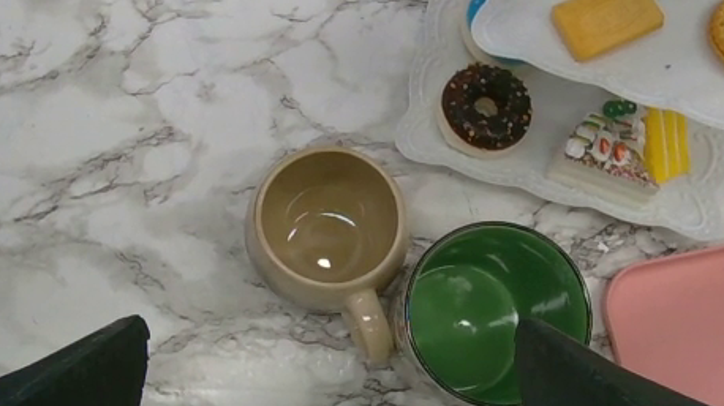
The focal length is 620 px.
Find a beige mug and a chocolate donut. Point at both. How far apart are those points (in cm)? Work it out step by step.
Beige mug: at (326, 234), depth ≈ 42.7 cm
Chocolate donut: at (484, 103), depth ≈ 45.0 cm
Offset across the image ≈ 14.9 cm
Depth offset = 45.0 - 42.7 = 2.3 cm
Straight-line distance = √(offset across the image² + depth offset²) = √(14.9² + 2.3²) = 15.1 cm
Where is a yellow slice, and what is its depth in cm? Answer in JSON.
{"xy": [666, 147], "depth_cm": 45.2}
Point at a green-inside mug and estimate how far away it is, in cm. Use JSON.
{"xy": [487, 277], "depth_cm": 42.3}
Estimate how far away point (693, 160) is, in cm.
46.8
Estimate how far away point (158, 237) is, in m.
0.434
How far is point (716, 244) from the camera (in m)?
0.467
